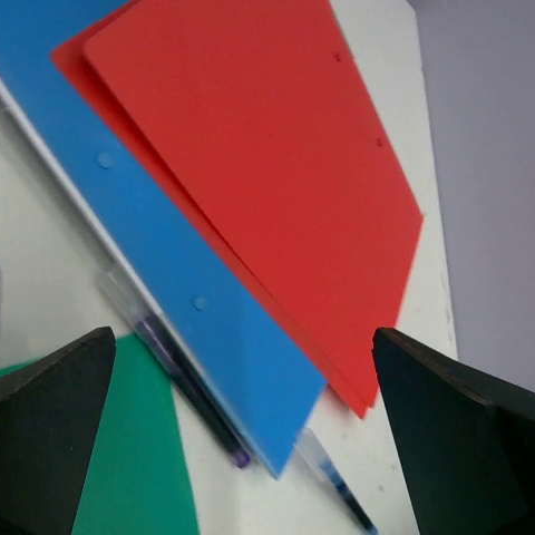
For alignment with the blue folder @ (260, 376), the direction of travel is right.
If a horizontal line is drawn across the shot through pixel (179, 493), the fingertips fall above it.
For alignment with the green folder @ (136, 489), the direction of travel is left.
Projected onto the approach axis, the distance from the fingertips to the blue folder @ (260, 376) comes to 4.6 cm.
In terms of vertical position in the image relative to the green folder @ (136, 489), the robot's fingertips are further up.
